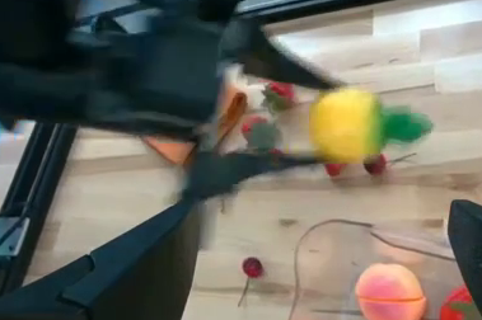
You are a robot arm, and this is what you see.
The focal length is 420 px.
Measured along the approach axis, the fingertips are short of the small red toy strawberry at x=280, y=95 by 37 centimetres.
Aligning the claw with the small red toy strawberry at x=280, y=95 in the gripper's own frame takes 3 centimetres to the left and 6 centimetres down.
